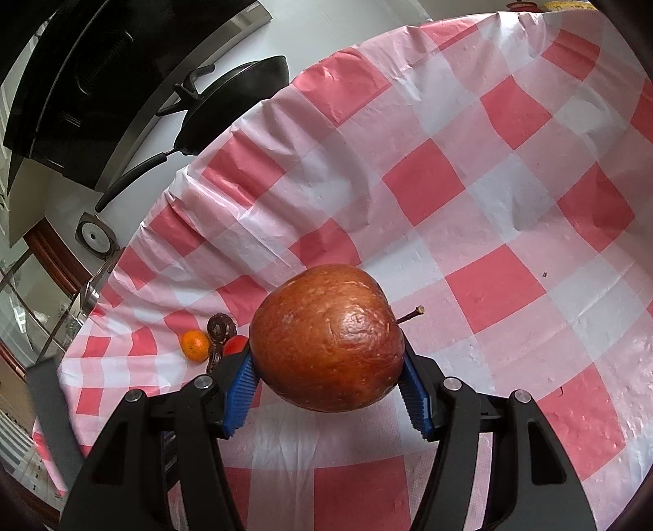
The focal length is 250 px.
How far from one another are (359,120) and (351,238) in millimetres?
106

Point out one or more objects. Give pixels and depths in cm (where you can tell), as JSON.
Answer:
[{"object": "dark hood", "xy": [82, 82]}, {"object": "black pan", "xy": [233, 111], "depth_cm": 35.3}, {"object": "reddish-brown apple", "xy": [327, 338], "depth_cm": 8.1}, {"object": "orange", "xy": [194, 345], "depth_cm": 26.8}]

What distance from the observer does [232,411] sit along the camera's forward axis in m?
0.067

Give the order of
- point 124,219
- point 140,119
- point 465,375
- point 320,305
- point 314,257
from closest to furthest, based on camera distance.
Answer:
point 320,305, point 465,375, point 314,257, point 140,119, point 124,219

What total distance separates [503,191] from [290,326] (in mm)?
185

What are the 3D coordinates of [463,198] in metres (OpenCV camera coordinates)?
(0.109, -0.058, 0.176)

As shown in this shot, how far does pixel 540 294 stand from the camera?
0.368 ft

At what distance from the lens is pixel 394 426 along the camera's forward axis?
0.116 metres

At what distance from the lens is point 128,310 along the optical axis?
11.77 inches

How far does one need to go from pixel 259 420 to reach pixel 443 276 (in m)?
0.181

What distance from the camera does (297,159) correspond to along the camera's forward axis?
0.184 m

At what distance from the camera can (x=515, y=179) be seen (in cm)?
14.6

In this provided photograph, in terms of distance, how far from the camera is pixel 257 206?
21.0 centimetres

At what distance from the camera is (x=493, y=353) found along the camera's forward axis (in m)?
0.112

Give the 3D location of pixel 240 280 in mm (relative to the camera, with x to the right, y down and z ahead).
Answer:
(-97, 11, 265)

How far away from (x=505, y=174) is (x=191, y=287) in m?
0.342

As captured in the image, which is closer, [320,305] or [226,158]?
[320,305]

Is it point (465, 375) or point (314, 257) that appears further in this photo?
point (314, 257)
